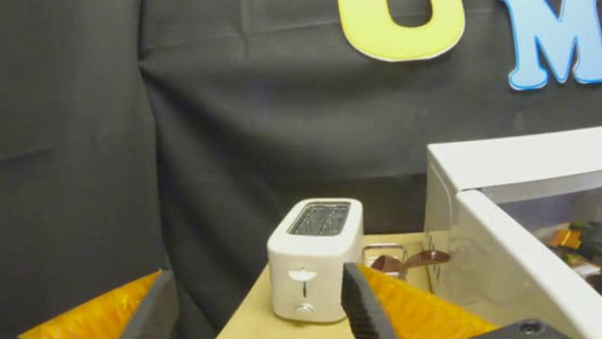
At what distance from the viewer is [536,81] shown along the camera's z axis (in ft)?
2.387

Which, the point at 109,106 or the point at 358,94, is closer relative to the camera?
the point at 109,106

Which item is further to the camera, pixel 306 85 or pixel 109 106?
pixel 306 85

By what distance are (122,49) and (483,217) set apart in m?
0.813

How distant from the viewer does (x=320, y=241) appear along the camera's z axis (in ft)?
1.661

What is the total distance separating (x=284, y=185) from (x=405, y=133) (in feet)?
1.057

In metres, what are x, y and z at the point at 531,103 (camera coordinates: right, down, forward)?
(0.598, -0.159, 0.737)

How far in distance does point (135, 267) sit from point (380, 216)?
0.601m

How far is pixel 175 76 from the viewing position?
2.634ft

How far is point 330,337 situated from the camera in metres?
0.507

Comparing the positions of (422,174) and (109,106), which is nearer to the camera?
(109,106)

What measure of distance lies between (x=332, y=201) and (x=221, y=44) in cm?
49.8

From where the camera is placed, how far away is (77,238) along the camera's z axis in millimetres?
582

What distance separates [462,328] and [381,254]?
531 millimetres

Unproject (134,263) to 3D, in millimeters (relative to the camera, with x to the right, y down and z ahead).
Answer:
(-379, 267, 733)

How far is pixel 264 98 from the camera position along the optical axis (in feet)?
2.624

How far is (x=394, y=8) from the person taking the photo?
736 millimetres

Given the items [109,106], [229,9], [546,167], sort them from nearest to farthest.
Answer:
[546,167], [109,106], [229,9]

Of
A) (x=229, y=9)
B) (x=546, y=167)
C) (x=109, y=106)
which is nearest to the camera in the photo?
(x=546, y=167)

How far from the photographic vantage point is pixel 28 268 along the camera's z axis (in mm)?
463

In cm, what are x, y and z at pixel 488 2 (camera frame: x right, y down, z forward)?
(48.8, -43.8, 68.6)

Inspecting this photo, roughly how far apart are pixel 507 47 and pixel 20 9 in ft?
3.553

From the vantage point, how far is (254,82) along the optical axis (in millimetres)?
792
